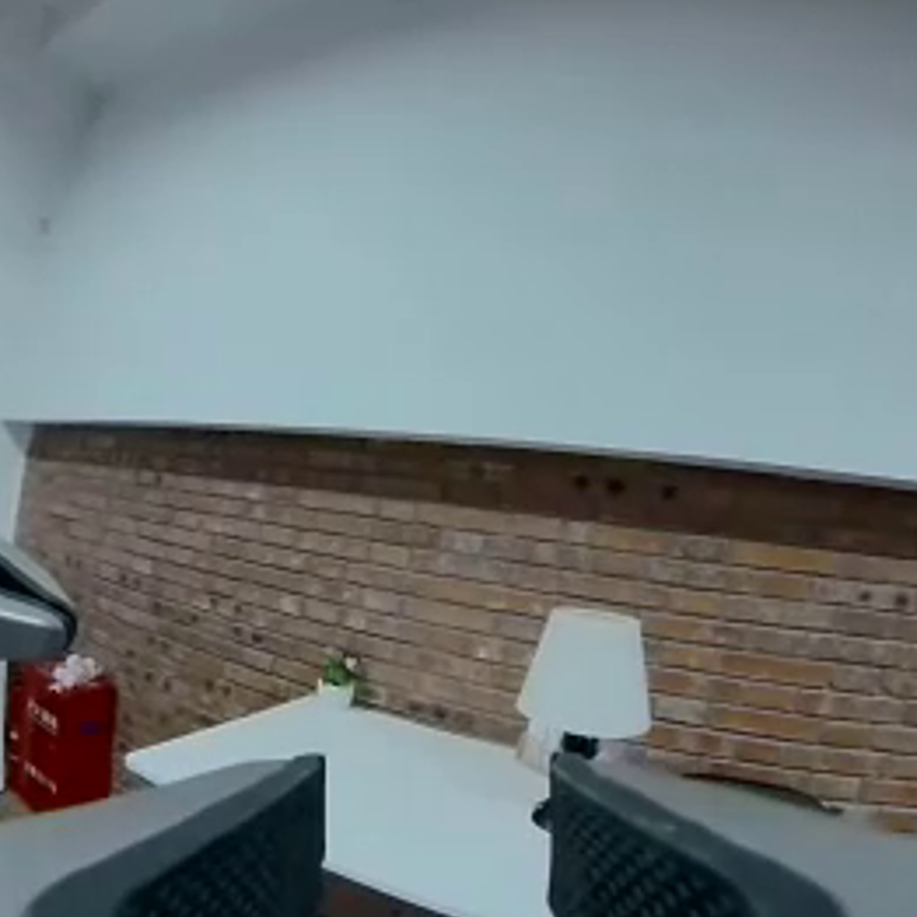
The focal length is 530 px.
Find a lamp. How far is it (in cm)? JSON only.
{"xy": [579, 677], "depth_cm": 75.3}
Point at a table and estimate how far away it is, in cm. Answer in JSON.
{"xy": [341, 803], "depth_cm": 79.0}
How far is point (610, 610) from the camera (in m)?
1.106
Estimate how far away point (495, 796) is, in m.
0.886
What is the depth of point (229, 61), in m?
1.695
